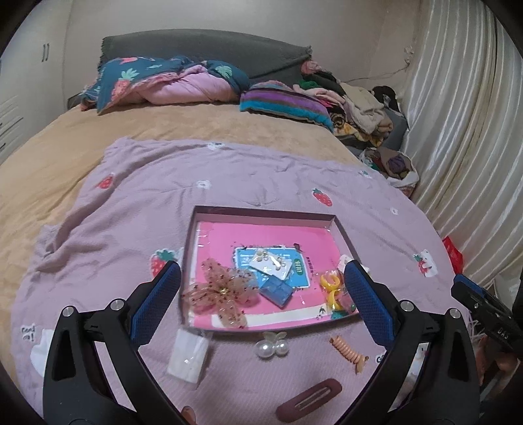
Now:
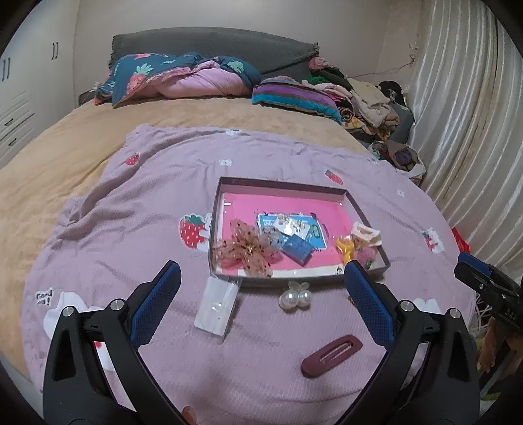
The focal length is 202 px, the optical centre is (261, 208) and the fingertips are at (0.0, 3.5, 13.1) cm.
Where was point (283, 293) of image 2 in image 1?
[258, 342]
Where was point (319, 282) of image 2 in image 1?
[298, 328]
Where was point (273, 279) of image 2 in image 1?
[246, 331]
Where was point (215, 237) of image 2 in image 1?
[187, 278]
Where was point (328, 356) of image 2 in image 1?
[305, 402]
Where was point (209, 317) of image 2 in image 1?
[181, 368]
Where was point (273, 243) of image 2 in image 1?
[248, 289]
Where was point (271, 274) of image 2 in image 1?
[244, 325]
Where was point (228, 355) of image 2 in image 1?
[202, 401]
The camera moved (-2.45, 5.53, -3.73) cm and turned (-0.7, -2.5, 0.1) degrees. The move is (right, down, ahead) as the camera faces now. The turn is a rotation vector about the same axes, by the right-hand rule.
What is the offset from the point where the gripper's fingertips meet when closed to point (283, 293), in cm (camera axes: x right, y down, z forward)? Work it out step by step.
In image 1: (258, 342)
Lens distortion: too large to triangulate
Depth by eye: about 25.6 cm
Right of the camera: about 3.0 cm
Down from the camera: about 11.6 cm
From the fingertips = (right, down, depth) - fingertips = (3.0, 11.6, 25.6) - (0.0, 3.5, 13.1) = (3.0, 8.1, 12.5) cm
Between the fingers? no
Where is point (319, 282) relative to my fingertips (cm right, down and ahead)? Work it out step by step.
In image 1: (298, 328)
Lens distortion: too large to triangulate
Depth by eye: about 28.0 cm
Right of the camera: about 8.8 cm
Down from the camera: about 11.2 cm
From the fingertips = (right, down, depth) - fingertips = (8.8, 11.2, 28.0) - (0.0, 3.5, 13.1) = (8.8, 7.7, 14.9) cm
Between the fingers? no
